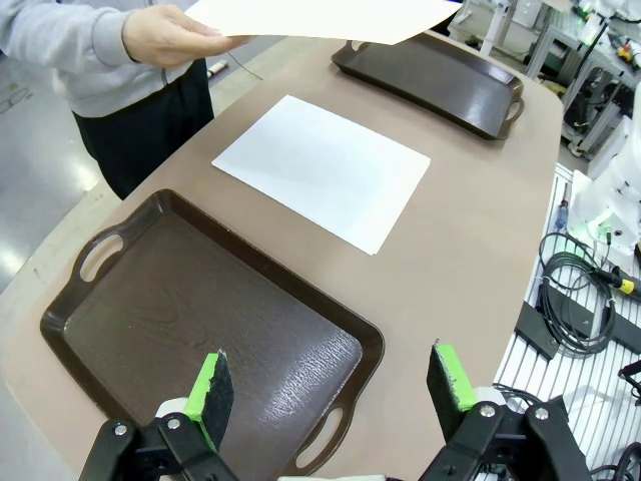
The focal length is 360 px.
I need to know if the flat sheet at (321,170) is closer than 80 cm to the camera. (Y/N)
Y
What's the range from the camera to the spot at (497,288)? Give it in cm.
47.9 cm
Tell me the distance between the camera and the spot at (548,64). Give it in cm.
198.4 cm
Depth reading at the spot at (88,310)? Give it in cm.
42.4 cm
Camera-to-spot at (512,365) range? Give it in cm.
56.2 cm
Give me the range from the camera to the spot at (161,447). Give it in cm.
8.4 cm
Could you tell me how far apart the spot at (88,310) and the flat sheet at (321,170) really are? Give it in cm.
40.5 cm
